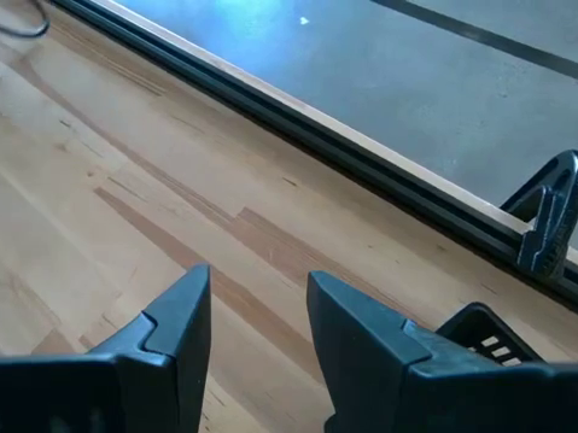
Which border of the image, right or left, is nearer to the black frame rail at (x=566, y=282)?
Right.
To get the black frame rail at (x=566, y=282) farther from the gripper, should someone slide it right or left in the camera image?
Right.
